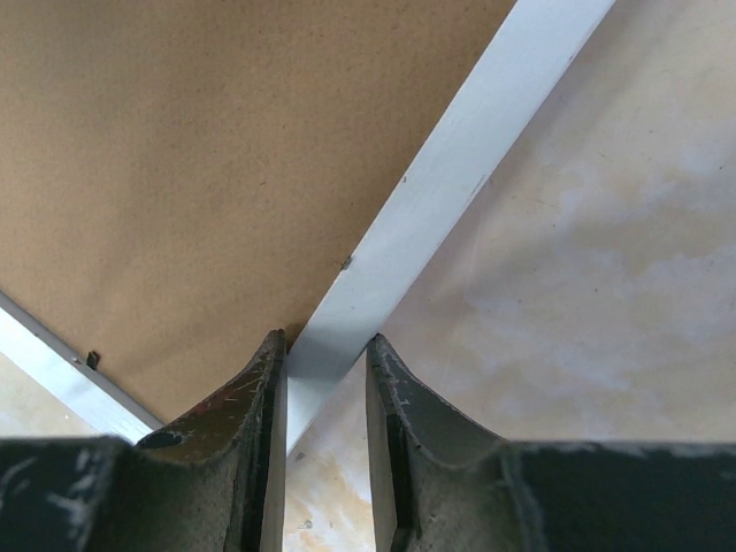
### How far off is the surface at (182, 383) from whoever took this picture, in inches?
Close to 6.6 inches.

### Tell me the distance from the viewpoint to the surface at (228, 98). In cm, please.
14.2 centimetres, roughly.

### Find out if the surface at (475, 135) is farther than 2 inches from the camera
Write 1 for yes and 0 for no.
1

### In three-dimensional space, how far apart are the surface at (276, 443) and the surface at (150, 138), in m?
Approximately 0.106 metres.

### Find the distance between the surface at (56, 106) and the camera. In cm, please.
About 16.1 centimetres.

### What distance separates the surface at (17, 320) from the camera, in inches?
7.0 inches from the camera.

